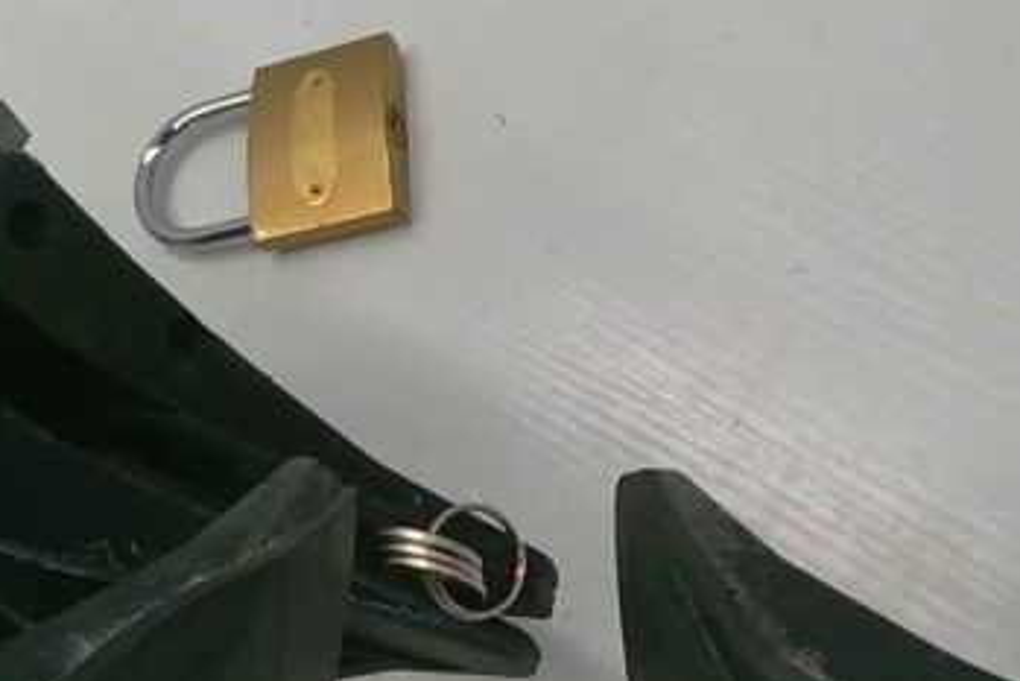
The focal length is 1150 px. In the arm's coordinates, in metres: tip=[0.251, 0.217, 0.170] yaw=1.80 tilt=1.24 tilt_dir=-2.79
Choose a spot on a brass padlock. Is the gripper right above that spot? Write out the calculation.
Brass padlock: pixel (325, 112)
Spot straight below the gripper: (702, 619)
Error right in the picture ~ -0.108 m
Error up in the picture ~ 0.161 m
Picture right, in the arm's axes = (cos(yaw), sin(yaw)) = (cos(1.80), sin(1.80)) = (-0.227, 0.974)
Picture up, in the arm's axes = (-sin(yaw), cos(yaw)) = (-0.974, -0.227)
Move = error right * picture right + error up * picture up = -0.108 * (-0.227, 0.974) + 0.161 * (-0.974, -0.227) = (-0.132, -0.142) m
Goal = tip + move = (0.251, 0.217) + (-0.132, -0.142) = (0.119, 0.075) m
Length of the move = sqrt((-0.132)**2 + (-0.142)**2) = 0.194 m
Lined up (within 0.02 m)? 0.194 >= 0.02, so no
